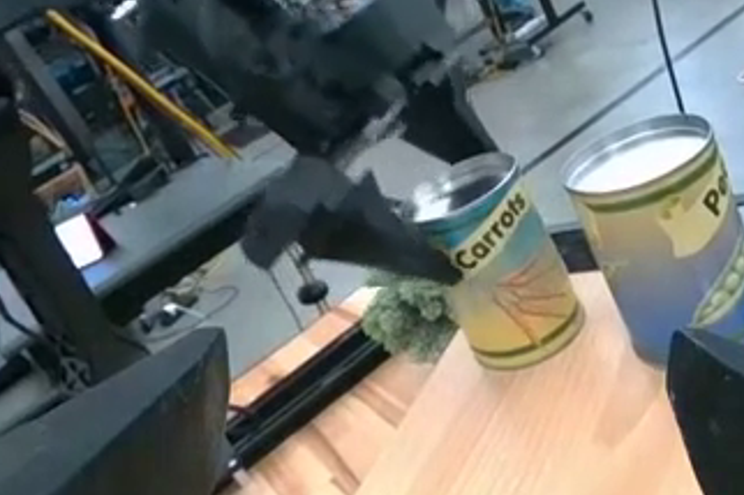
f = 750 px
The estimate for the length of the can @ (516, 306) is 11.4 centimeters.
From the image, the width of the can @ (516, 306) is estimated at 5.2 centimeters.
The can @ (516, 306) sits 38.9 centimeters from the camera.
